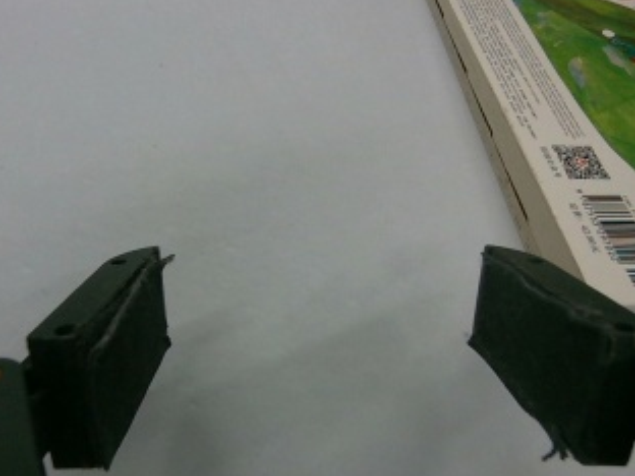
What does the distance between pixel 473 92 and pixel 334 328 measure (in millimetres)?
116

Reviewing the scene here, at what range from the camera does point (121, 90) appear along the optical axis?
6.18 inches

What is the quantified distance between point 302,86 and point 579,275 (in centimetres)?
11.4

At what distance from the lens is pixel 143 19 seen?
17.9 centimetres

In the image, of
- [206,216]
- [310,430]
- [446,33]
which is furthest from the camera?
[446,33]

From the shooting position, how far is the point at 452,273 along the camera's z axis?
14.0 cm

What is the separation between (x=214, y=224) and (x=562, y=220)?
107 mm

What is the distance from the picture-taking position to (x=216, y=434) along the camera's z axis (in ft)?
0.35

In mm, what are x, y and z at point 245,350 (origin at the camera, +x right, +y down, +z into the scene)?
(-19, 30, 117)

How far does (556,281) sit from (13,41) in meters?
0.20

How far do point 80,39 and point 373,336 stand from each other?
0.16m

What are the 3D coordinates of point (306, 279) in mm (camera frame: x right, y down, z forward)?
(-4, 12, 130)

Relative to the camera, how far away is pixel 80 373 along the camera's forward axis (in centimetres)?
6.0

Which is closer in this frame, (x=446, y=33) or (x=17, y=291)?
(x=17, y=291)

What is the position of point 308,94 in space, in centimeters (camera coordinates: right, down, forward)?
(-0.4, -5.5, 17.0)

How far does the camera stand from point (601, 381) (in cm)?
6.6

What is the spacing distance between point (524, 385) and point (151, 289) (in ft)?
0.23

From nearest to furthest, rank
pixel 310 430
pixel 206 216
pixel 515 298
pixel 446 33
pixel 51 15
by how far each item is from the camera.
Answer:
pixel 515 298
pixel 310 430
pixel 206 216
pixel 51 15
pixel 446 33

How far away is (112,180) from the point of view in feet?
0.45

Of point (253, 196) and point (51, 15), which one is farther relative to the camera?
point (51, 15)

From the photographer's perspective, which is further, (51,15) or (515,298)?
(51,15)

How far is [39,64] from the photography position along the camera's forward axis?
15.7 centimetres

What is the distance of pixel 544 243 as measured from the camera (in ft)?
0.47
